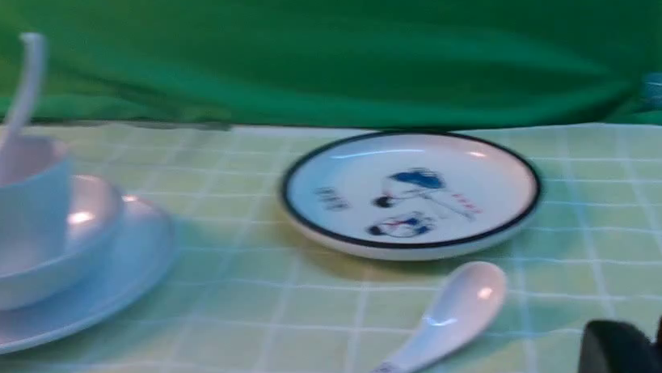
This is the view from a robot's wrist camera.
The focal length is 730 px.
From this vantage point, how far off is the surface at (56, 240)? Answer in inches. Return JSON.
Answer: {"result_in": 17.2}
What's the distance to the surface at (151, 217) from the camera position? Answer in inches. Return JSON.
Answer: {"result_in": 19.8}
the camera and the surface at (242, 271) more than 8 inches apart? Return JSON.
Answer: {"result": true}
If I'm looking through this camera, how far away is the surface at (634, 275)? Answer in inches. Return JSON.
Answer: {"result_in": 17.2}
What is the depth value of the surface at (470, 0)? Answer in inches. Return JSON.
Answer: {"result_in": 24.9}
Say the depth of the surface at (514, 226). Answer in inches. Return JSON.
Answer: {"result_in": 17.9}
